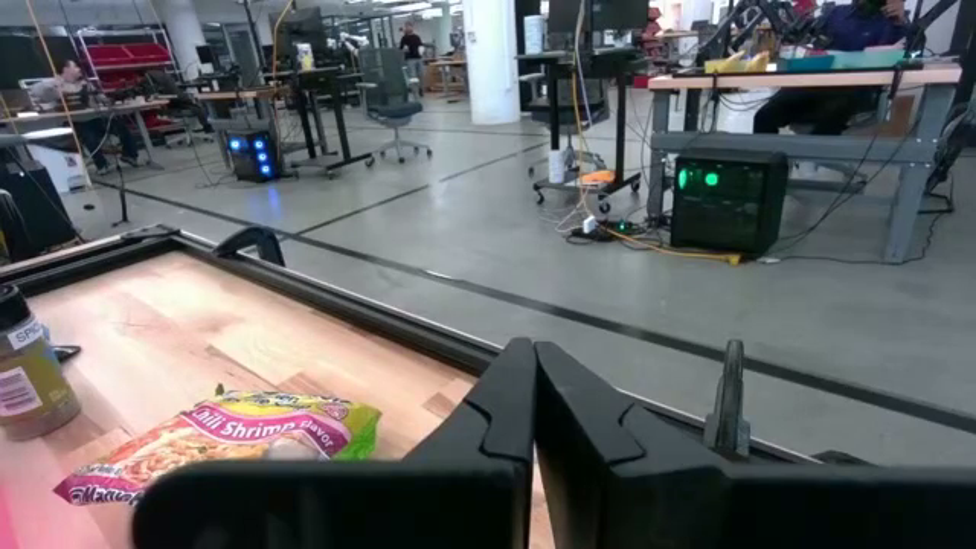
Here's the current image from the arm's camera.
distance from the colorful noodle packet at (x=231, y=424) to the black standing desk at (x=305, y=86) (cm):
529.8
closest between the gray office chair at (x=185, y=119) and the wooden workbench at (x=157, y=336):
wooden workbench
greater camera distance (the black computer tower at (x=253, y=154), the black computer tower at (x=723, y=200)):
black computer tower at (x=253, y=154)
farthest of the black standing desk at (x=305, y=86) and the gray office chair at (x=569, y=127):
black standing desk
